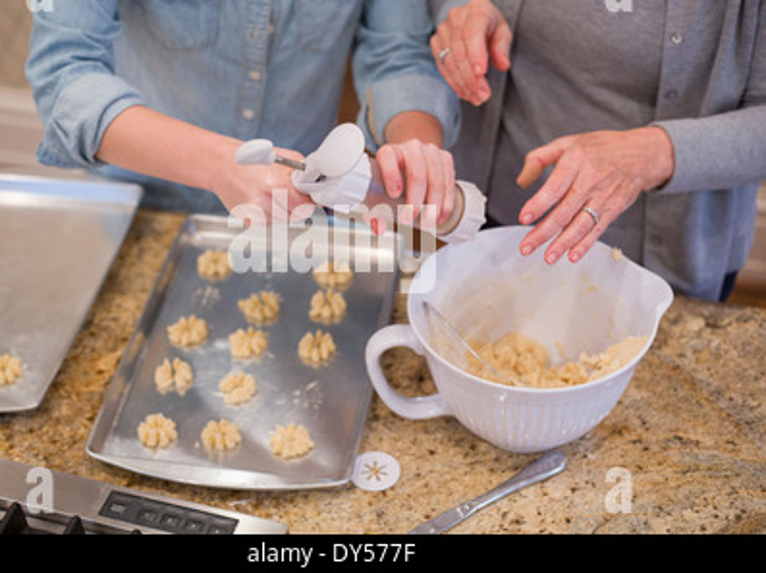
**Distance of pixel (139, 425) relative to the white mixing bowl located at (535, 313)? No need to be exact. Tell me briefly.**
It comes to 0.4 metres.

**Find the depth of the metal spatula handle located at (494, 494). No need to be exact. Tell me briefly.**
Maybe 1.2 metres.

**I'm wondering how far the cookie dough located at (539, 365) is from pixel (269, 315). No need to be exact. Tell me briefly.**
Straight line: 0.3 metres.

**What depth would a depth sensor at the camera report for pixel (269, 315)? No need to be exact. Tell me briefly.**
Close to 1.4 metres.

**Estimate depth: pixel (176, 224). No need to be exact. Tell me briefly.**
Estimated at 1.5 metres.

